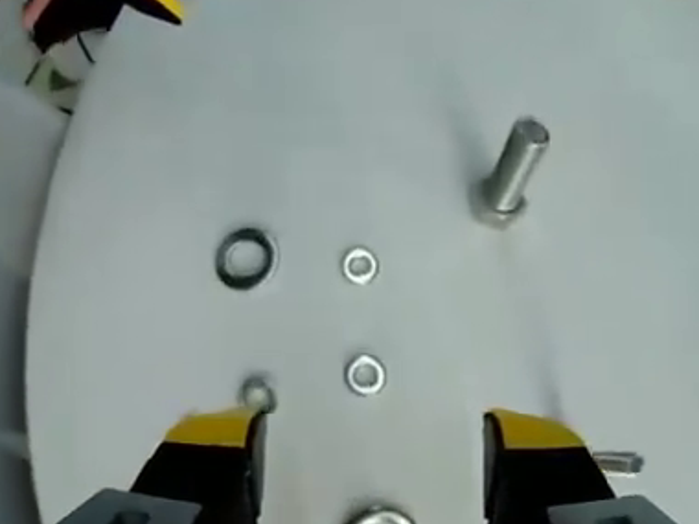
**Question:** Give me the range from the camera to the spot at (514, 192).
**Answer:** 18.5cm

**Question:** Need the closer of the spot at (129, 223) and the spot at (561, 85) to the camera.
**Answer:** the spot at (129, 223)

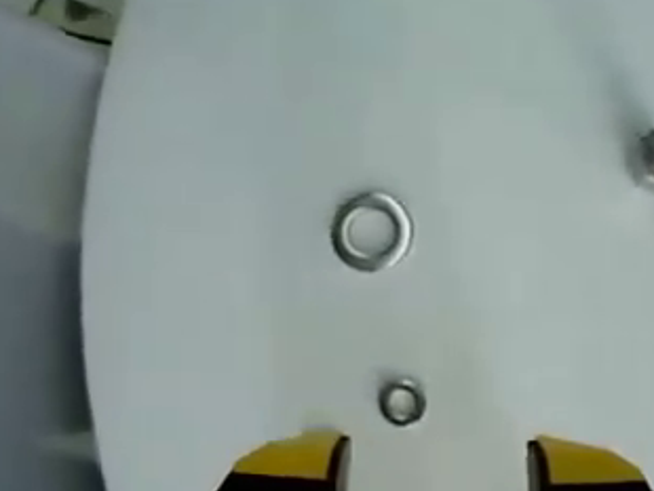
**Question:** Give me the range from the camera to the spot at (112, 167).
**Answer:** 24.2cm

**Question:** Need the closer of the spot at (64, 178) and the spot at (496, 89) to the camera.
**Answer:** the spot at (496, 89)

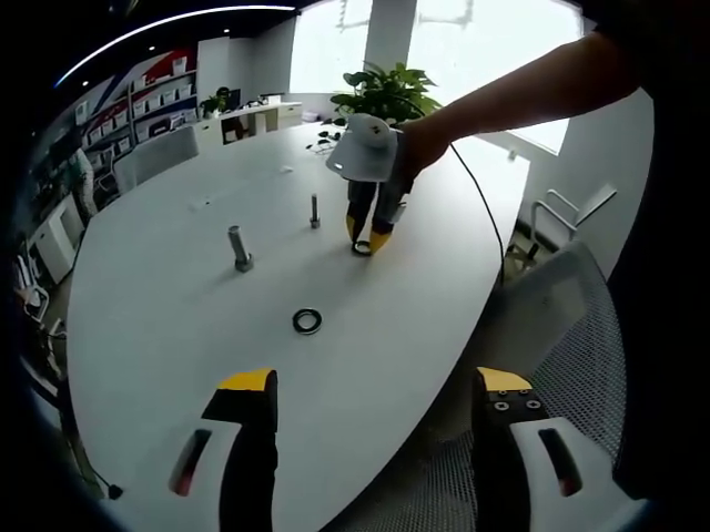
**Question:** Give me the range from the camera to the spot at (348, 71).
**Answer:** 246.1cm

**Question:** Need the closer of the spot at (189, 397) and the spot at (266, 314) to the camera.
**Answer:** the spot at (189, 397)

